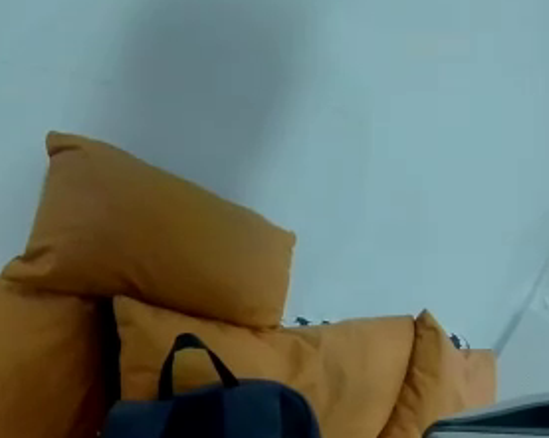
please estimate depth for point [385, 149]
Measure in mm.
approx. 551 mm

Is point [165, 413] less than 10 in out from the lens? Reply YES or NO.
YES

